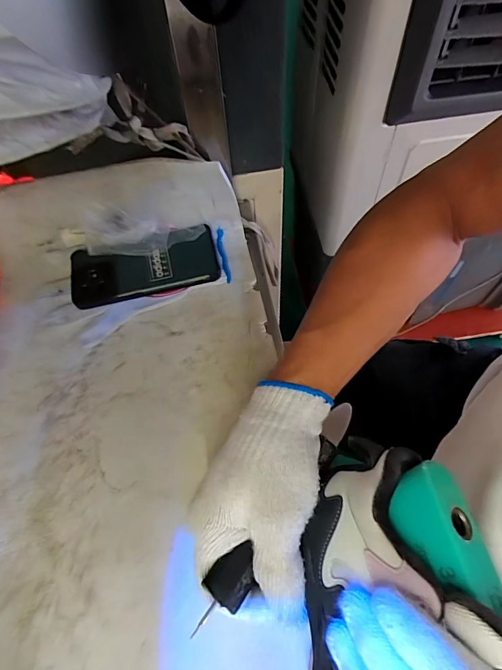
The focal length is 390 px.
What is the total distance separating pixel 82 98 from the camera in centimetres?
24.0

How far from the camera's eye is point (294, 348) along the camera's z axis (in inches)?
11.21

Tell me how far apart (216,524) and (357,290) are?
193 millimetres

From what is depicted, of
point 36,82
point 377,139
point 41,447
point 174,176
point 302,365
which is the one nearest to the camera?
point 36,82

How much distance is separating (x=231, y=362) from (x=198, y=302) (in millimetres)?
85

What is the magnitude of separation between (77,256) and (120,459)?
0.800 feet

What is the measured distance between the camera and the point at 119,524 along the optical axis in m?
0.327

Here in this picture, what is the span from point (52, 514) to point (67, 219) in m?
0.324

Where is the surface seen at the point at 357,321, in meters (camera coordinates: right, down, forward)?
(0.083, -0.011, 0.299)

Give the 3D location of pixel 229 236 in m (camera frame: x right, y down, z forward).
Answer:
(-0.027, -0.122, 0.480)

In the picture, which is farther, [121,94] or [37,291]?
[37,291]

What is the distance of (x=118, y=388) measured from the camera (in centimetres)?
38.8

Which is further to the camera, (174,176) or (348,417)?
(174,176)

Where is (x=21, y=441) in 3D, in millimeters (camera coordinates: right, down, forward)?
(-215, 99, 363)

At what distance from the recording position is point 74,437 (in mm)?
365

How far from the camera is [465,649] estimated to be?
0.183m

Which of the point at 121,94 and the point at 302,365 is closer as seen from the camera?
the point at 302,365

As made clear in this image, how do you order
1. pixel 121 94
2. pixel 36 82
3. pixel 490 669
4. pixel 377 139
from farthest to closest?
pixel 377 139 > pixel 121 94 > pixel 36 82 > pixel 490 669

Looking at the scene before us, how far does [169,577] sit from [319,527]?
0.136 metres

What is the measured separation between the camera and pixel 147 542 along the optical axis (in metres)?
0.321

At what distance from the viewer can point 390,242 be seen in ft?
0.995

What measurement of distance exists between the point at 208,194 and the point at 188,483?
0.319 metres

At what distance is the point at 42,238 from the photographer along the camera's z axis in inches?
18.34
